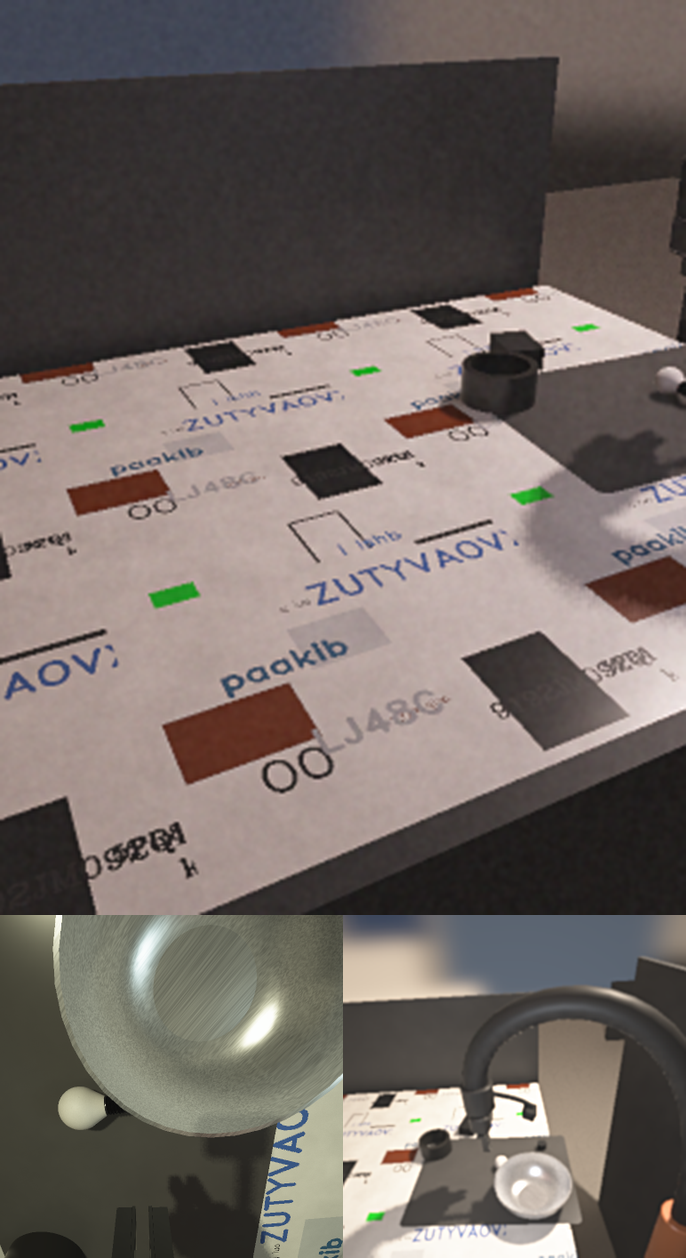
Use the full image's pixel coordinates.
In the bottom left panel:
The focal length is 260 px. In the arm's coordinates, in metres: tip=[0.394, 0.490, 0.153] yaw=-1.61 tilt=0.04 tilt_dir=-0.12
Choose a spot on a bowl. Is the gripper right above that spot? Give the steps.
Bowl: pixel (220, 991)
Going straight down, the gripper lands at: (140, 1122)
Gap right in the picture ≈ 0.062 m
Gap up in the picture ≈ 0.110 m
Picture right, in the arm's axes = (cos(yaw), sin(yaw)) = (cos(-1.61), sin(-1.61)) = (-0.039, -0.999)
Picture up, in the arm's axes = (-sin(yaw), cos(yaw)) = (0.999, -0.039)
Move = gap right × picture right + gap up × picture up = 0.062 × (-0.039, -0.999) + 0.110 × (0.999, -0.039) = (0.107, -0.066) m
New position = tip + move = (0.394, 0.490) + (0.107, -0.066) = (0.501, 0.424) m
Length of the move = √(0.107² + (-0.066)²) = 0.126 m
Lined up (within 0.02 m)? 0.126 ≥ 0.02, so no
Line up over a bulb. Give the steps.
Bulb: pixel (85, 1108)
Going straight down, the gripper lands at: (140, 1122)
Gap right in the picture ≈ -0.043 m
Gap up in the picture ≈ 0.029 m
Picture right, in the arm's axes = (cos(yaw), sin(yaw)) = (cos(-1.61), sin(-1.61)) = (-0.039, -0.999)
Picture up, in the arm's axes = (-sin(yaw), cos(yaw)) = (0.999, -0.039)
Move = gap right × picture right + gap up × picture up = -0.043 × (-0.039, -0.999) + 0.029 × (0.999, -0.039) = (0.031, 0.042) m
New position = tip + move = (0.394, 0.490) + (0.031, 0.042) = (0.425, 0.532) m
Length of the move = √(0.031² + 0.042²) = 0.052 m
Lined up to begin with (within 0.02 m)? 0.052 ≥ 0.02, so no
